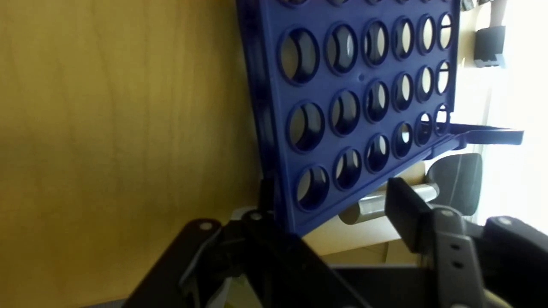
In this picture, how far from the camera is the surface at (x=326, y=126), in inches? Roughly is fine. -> 7
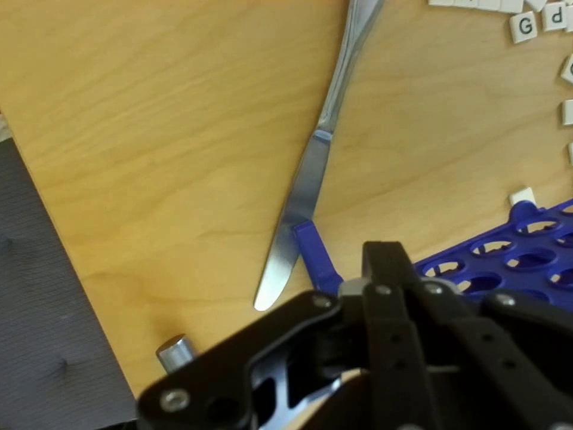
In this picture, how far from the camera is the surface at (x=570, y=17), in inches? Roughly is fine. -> 13
